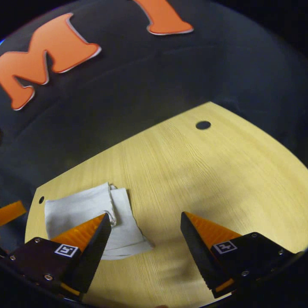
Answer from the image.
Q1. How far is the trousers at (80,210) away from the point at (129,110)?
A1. 414mm

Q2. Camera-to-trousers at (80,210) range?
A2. 323mm

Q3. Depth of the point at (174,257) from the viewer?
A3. 187mm

